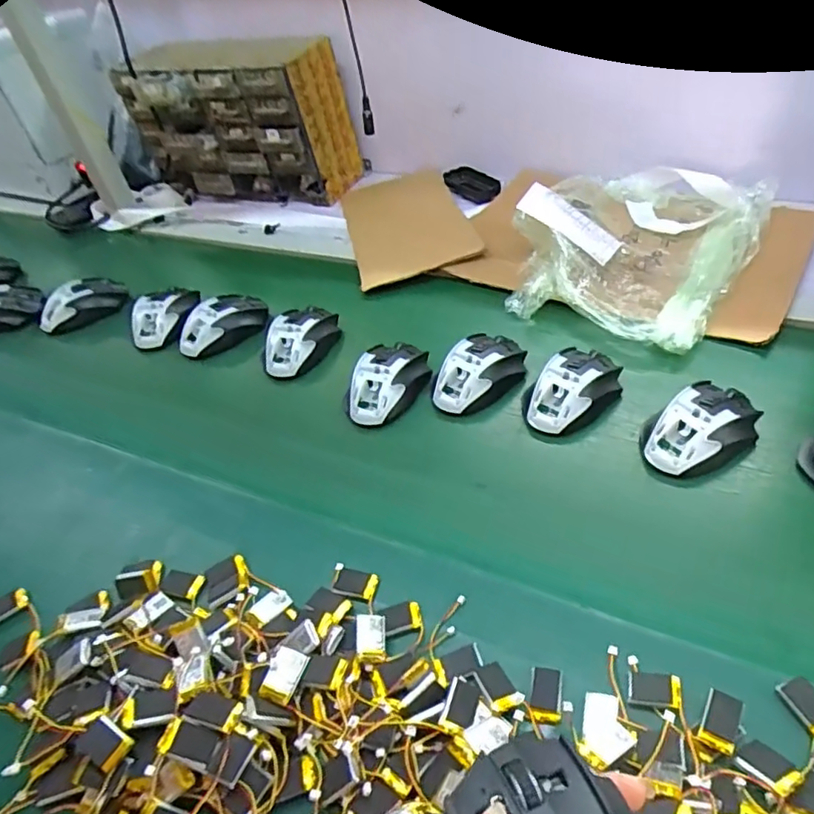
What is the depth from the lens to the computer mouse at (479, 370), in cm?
62.0
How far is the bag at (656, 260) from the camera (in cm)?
74.7
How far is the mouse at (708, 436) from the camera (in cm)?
53.2
